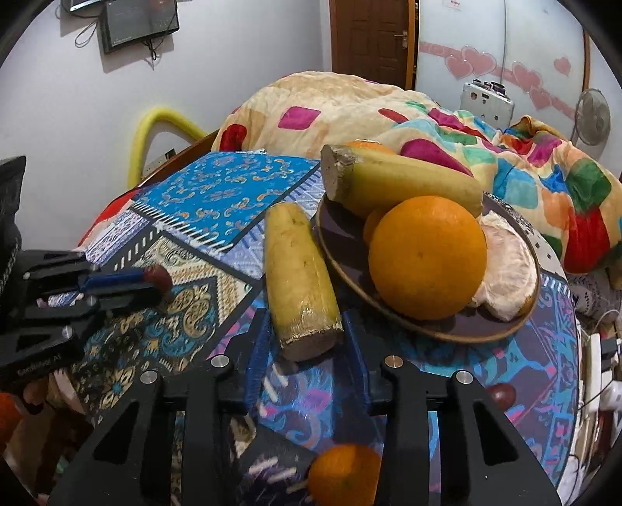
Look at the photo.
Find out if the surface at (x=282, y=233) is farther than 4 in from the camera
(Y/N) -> Y
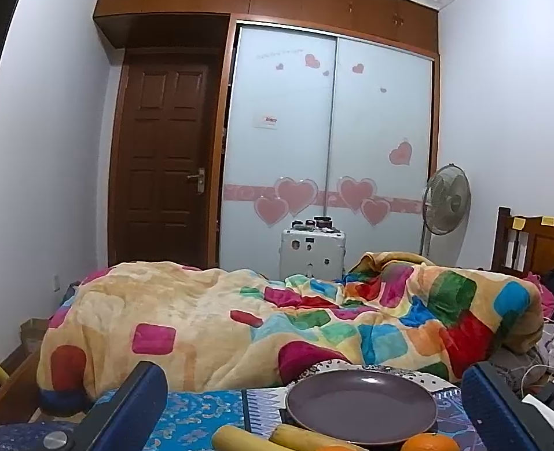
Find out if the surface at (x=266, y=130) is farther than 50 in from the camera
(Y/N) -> Y
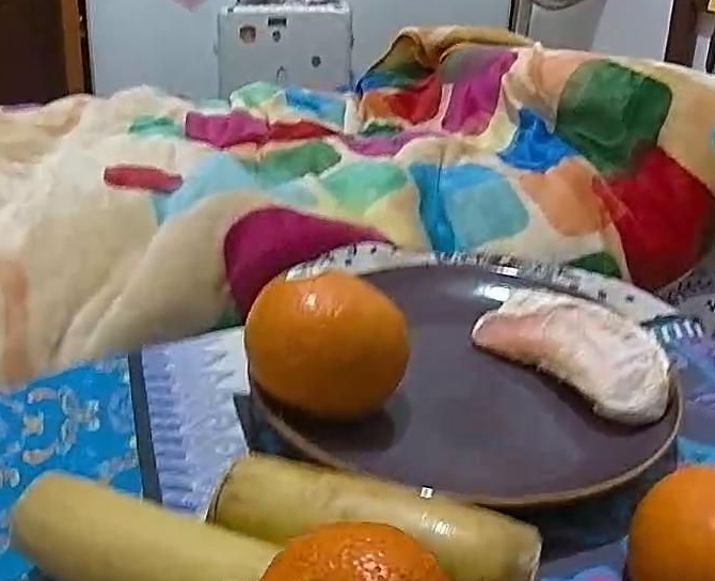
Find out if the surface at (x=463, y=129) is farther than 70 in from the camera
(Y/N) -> N
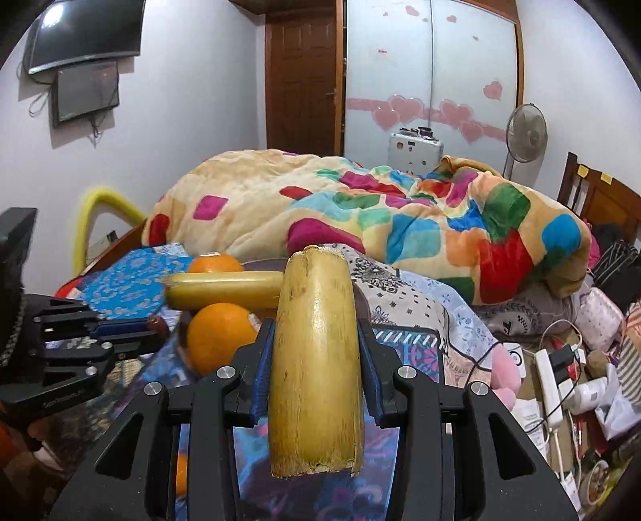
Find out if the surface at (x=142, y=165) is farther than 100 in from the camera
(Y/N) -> N
